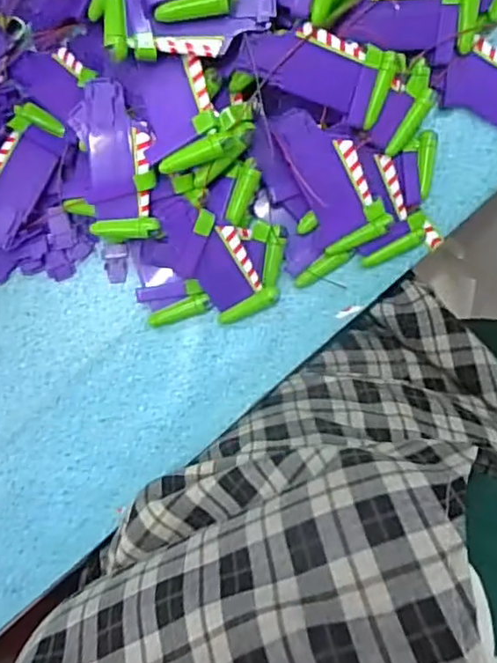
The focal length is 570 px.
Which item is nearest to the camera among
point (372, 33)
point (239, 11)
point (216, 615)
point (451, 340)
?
point (216, 615)

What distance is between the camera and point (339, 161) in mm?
341

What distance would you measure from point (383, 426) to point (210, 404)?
4.38 inches

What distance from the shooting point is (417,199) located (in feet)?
1.194

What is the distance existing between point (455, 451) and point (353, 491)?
0.059 meters

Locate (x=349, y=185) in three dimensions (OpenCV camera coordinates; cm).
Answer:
(6.1, -8.8, 34.5)

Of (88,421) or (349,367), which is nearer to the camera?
(88,421)

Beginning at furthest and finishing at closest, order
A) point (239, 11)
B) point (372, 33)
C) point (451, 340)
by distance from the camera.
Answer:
point (451, 340) → point (372, 33) → point (239, 11)

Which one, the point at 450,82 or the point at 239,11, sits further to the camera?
the point at 450,82

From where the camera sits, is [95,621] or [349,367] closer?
[95,621]

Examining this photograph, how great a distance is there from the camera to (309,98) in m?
0.325

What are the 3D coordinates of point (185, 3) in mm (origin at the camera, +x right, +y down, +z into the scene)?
(-33, -170, 286)

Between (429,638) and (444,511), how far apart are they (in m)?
0.049

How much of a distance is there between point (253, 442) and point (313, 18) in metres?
0.248

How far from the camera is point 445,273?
88.3 centimetres

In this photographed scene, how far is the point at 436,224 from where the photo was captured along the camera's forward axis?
0.381 m

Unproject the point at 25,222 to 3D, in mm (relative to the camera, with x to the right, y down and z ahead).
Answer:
(-142, -70, 354)

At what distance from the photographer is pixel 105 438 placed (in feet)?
1.271

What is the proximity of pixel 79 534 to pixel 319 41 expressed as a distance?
0.346m

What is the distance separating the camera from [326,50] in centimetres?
31.8

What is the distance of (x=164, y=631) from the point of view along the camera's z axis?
9.66 inches

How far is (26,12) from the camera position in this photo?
353mm

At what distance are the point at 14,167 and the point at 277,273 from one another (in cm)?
18.1
